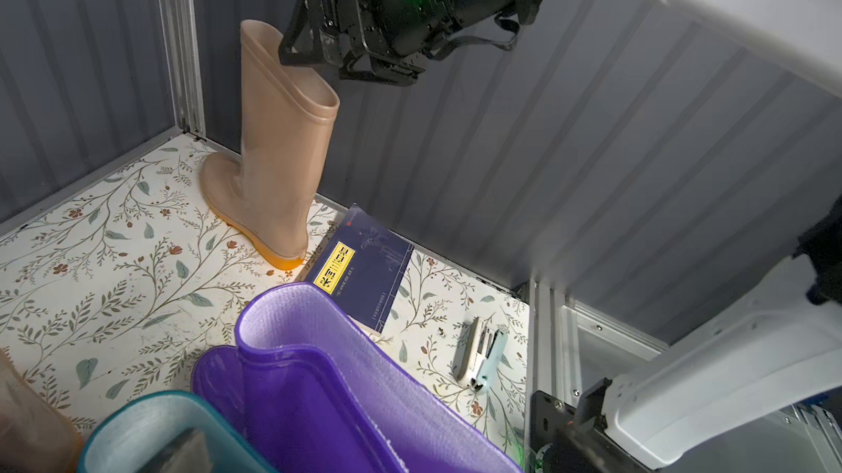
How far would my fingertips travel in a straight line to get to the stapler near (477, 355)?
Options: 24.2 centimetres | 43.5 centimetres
43.5 centimetres
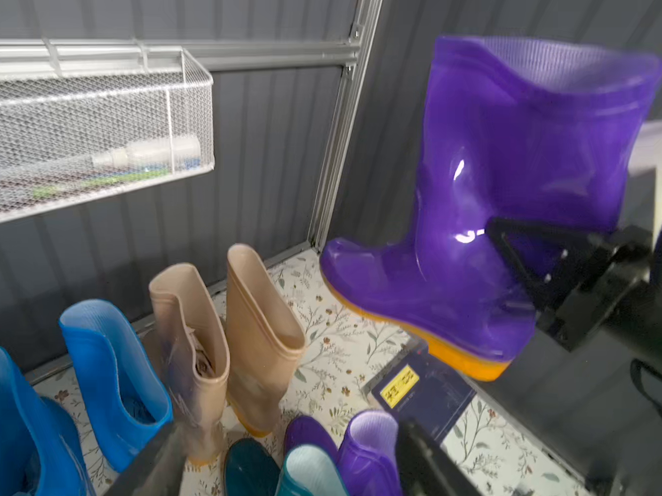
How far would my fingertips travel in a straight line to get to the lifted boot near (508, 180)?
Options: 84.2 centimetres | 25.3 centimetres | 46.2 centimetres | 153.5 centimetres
25.3 centimetres
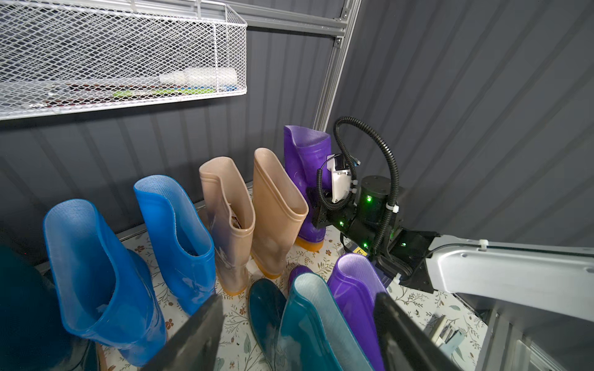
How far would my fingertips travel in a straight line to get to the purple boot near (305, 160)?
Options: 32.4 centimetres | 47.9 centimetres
32.4 centimetres
